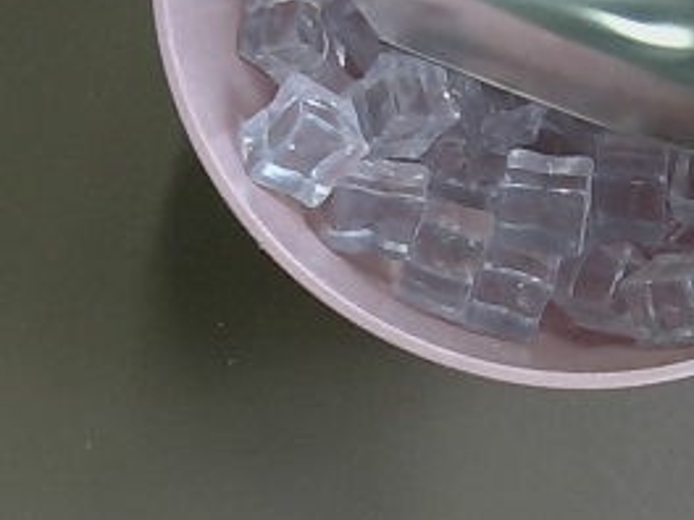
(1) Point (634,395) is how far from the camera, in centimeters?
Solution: 36.7 centimeters or so.
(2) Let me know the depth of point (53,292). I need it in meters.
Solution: Roughly 0.388 meters from the viewpoint.
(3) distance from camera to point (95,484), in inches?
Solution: 14.8 inches or so.
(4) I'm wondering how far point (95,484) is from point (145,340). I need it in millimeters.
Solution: ~46 millimeters
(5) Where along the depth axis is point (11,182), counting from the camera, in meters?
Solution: Maybe 0.395 meters.
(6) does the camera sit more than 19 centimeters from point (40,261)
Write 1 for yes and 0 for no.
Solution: 1
